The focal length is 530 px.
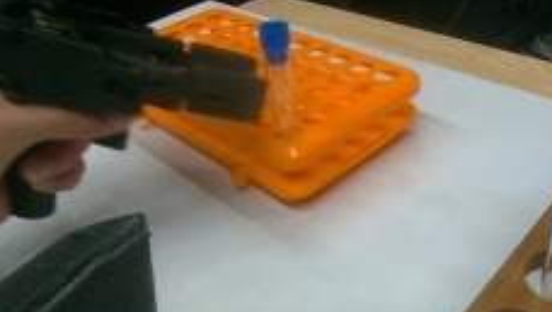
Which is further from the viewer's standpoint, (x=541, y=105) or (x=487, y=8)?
(x=487, y=8)

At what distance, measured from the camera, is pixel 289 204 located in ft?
1.111

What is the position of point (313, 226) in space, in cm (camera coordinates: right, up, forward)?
(2.3, -4.3, 31.7)

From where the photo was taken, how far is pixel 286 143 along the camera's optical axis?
30.8 centimetres

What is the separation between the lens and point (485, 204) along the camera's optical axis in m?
0.305

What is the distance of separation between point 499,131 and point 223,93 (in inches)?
8.08

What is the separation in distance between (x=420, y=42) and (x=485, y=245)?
324mm

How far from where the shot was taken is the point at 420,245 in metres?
0.287

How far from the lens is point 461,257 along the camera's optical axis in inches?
10.78

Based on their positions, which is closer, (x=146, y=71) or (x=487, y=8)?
(x=146, y=71)

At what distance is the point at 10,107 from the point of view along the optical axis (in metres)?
0.263

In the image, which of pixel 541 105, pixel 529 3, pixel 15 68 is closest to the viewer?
pixel 15 68

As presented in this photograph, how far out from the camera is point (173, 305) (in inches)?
11.22

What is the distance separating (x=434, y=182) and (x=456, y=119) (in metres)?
0.079

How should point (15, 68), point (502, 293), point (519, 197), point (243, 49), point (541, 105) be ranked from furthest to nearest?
1. point (243, 49)
2. point (541, 105)
3. point (519, 197)
4. point (15, 68)
5. point (502, 293)

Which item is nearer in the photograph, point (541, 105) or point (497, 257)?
point (497, 257)

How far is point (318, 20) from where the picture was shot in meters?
0.638

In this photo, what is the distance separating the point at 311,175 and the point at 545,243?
0.174 meters

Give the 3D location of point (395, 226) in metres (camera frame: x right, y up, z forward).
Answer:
(0.071, -0.041, 0.304)

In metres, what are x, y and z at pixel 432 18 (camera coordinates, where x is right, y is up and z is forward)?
(0.488, 0.429, 1.625)

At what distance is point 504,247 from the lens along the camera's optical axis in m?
0.273

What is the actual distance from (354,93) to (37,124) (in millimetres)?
181

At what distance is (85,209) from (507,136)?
293 mm
